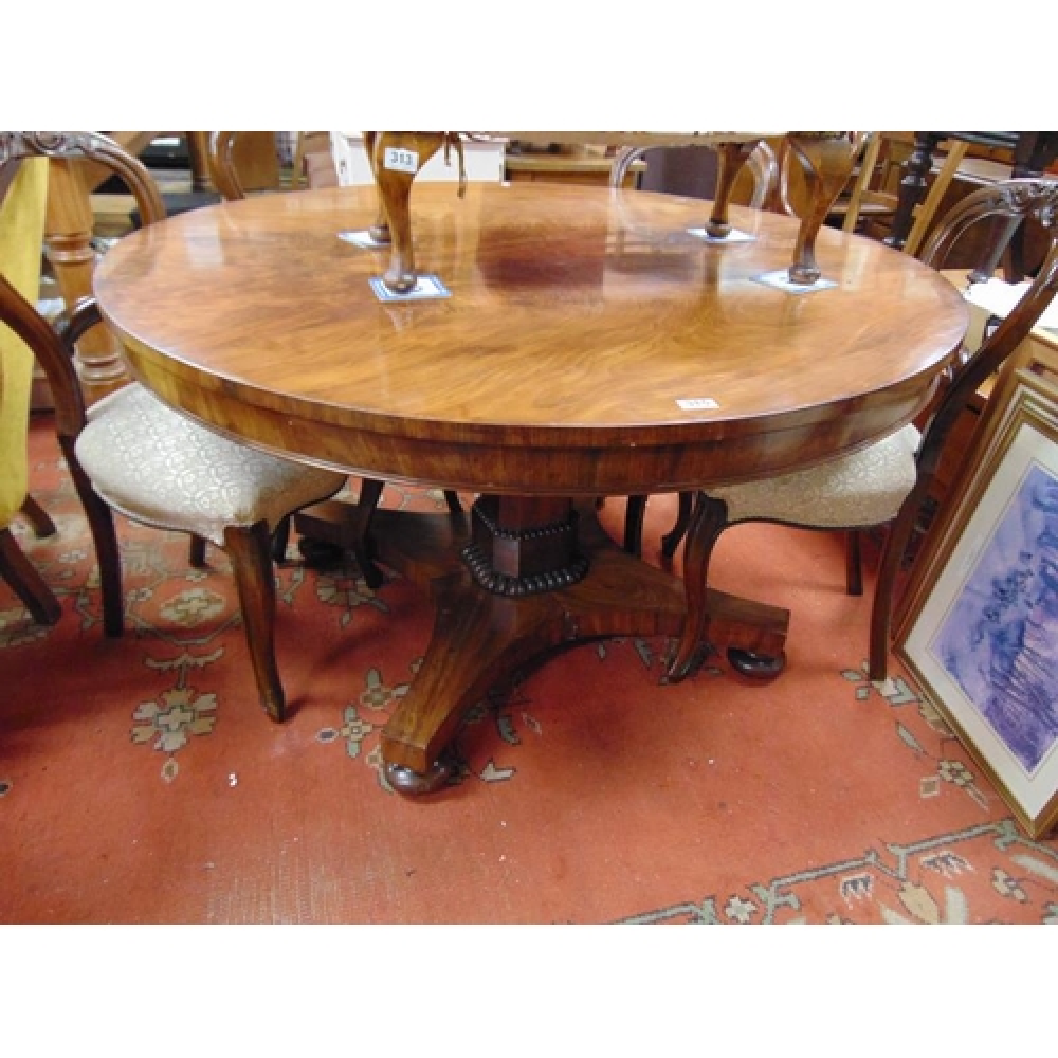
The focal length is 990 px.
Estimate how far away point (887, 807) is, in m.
1.707
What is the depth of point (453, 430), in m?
1.156
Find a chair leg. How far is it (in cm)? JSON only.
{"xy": [257, 608], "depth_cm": 163.7}
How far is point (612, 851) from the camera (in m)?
1.612
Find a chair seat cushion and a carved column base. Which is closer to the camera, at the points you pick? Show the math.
Chair seat cushion: at (189, 470), depth ≈ 157.9 cm
Carved column base: at (523, 549), depth ≈ 186.6 cm
Compare the depths: 157.9 < 186.6
Answer: chair seat cushion
